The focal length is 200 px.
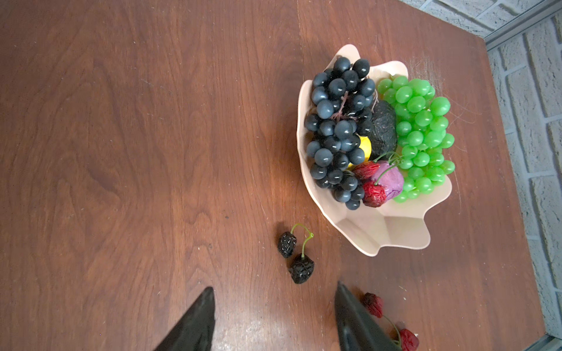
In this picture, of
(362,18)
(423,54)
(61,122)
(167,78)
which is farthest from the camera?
(423,54)

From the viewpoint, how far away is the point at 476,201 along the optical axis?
42.2 centimetres

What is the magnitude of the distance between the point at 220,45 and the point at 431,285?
48.3 cm

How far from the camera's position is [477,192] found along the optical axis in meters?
0.429

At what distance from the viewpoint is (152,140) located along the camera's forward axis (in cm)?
21.6

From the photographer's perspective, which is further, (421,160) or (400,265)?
(400,265)

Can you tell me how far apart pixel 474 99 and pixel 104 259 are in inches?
30.01

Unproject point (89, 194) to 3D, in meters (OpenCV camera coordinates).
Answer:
(-0.181, 0.011, 0.190)

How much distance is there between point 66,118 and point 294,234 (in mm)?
268

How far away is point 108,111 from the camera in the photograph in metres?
0.206

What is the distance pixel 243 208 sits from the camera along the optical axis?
24.0 cm

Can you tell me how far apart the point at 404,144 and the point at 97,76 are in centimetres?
37.9

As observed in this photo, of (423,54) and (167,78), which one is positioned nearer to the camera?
(167,78)

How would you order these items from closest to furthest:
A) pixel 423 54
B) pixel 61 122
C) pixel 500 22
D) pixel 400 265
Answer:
pixel 61 122 → pixel 400 265 → pixel 423 54 → pixel 500 22

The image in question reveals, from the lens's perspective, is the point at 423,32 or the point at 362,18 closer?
the point at 362,18

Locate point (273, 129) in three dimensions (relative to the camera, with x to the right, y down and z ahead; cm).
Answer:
(-0.4, -6.7, 27.1)

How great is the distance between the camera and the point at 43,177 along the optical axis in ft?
0.592

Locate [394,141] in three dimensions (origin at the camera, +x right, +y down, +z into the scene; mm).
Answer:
(166, -53, 279)

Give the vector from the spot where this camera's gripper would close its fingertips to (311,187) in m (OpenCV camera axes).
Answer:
(0.036, -0.045, 0.109)

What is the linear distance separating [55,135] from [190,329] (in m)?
0.236

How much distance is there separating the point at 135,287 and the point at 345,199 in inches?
9.29

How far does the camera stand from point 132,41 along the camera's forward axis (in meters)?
0.225

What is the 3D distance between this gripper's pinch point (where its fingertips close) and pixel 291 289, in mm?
171

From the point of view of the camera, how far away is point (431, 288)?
335 millimetres

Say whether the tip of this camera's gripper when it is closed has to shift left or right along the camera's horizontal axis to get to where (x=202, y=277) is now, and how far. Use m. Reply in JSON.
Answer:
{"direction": "left", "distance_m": 0.079}

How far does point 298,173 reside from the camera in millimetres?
274

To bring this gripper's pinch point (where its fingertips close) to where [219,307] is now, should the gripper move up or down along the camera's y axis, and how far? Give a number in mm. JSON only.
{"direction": "down", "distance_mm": 78}
